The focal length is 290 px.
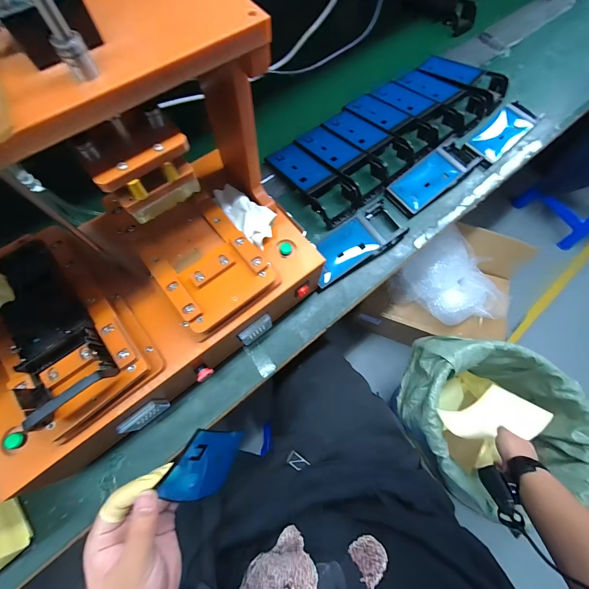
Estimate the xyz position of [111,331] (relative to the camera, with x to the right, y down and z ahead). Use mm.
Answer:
(-204, 41, 319)

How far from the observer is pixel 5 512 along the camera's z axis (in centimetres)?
36.3

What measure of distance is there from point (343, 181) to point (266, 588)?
0.60 meters

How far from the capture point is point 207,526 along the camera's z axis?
0.43 m

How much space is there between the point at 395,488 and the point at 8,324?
524mm

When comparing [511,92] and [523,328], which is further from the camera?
[523,328]

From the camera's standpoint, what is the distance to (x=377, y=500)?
0.38 m

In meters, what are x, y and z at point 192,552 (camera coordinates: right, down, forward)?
(-0.148, 0.374, 0.415)

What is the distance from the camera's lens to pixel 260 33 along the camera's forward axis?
0.689 ft

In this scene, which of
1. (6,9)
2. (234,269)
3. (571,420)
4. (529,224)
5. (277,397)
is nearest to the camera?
(6,9)

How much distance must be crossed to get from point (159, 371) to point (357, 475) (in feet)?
1.00

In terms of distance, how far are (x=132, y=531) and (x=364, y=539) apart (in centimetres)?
21.7

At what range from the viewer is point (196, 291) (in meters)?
0.34

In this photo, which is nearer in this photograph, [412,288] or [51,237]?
[51,237]

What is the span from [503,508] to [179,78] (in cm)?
71.3

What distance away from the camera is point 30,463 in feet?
1.00

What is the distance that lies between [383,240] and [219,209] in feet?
0.94

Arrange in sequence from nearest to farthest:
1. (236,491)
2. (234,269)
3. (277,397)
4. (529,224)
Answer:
1. (234,269)
2. (236,491)
3. (277,397)
4. (529,224)

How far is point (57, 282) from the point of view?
0.34 meters

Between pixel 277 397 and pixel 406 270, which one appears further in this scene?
pixel 406 270

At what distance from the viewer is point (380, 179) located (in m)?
0.58

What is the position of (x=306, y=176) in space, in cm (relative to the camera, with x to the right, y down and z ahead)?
(2.4, -23.5, 56.7)

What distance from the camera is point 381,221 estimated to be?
57.1 cm
